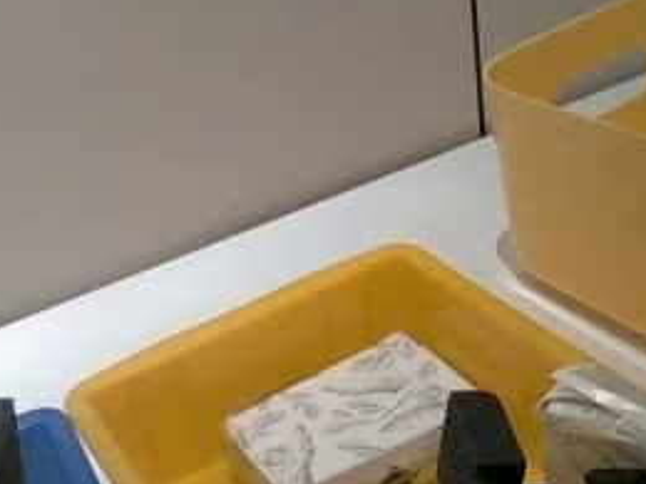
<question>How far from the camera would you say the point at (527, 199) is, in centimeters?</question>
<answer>Roughly 47.5 cm from the viewpoint.</answer>
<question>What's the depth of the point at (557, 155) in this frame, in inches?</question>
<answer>I'd say 17.6 in.</answer>
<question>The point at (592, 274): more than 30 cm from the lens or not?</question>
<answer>yes</answer>
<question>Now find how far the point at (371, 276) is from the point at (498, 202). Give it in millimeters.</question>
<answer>202 mm or so.</answer>
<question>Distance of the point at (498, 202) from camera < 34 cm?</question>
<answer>no</answer>
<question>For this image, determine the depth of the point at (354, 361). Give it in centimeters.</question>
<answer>The depth is 42.3 cm.</answer>
